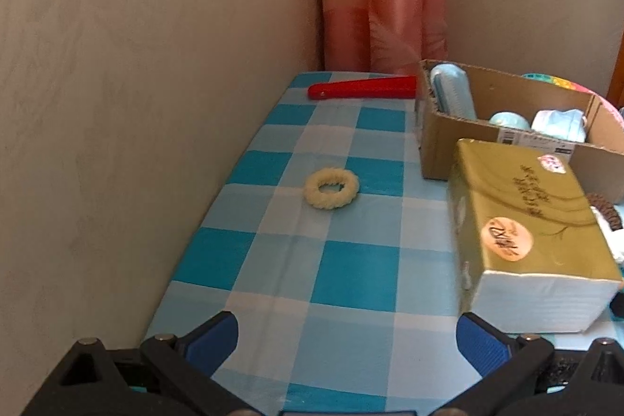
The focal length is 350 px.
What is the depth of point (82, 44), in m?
0.120
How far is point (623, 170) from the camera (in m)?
0.259
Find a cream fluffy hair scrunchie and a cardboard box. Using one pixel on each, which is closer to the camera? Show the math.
Cream fluffy hair scrunchie: pixel (328, 176), depth: about 30.1 cm
Cardboard box: pixel (606, 163), depth: about 25.9 cm
Compare the depths: 25.9 < 30.1
Closer to the camera: cardboard box
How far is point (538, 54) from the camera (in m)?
0.973
